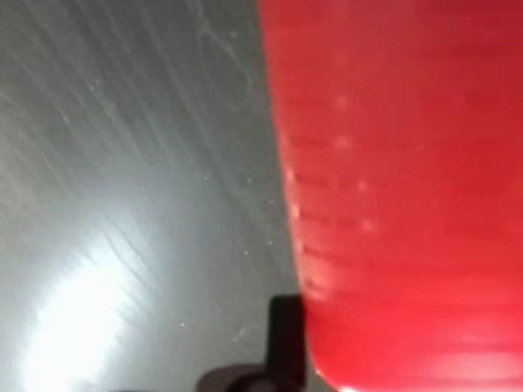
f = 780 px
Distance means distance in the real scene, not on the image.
Straight-line distance, the point at (377, 353) to the point at (96, 205): 22.3 cm.
Measured from the camera, the pink cup located at (471, 131) is 11.0 cm away.
The camera is separated from the point at (96, 205) by 33.2 cm.
The estimated distance from the pink cup located at (471, 131) to the point at (353, 298) is 3.5 cm.
